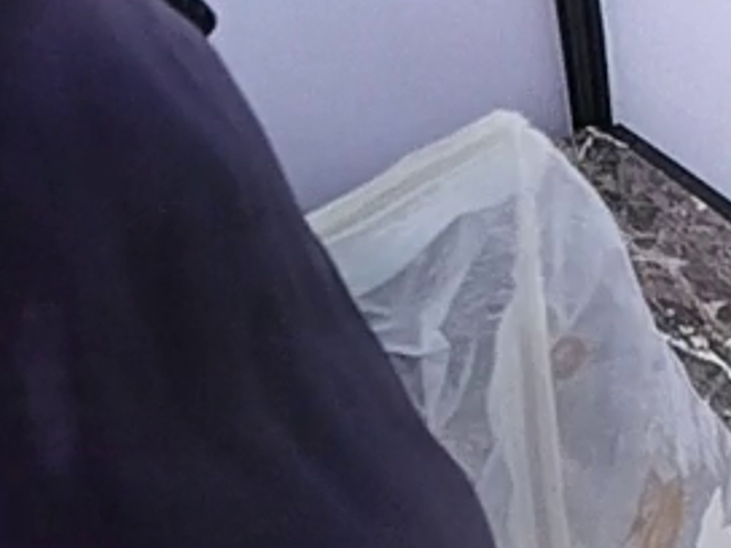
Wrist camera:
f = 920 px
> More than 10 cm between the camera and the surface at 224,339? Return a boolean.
false
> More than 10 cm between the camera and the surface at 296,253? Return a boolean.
false
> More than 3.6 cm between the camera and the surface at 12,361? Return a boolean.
true
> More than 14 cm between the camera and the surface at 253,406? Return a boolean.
false
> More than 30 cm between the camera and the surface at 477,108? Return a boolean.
true
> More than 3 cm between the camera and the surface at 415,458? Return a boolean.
true
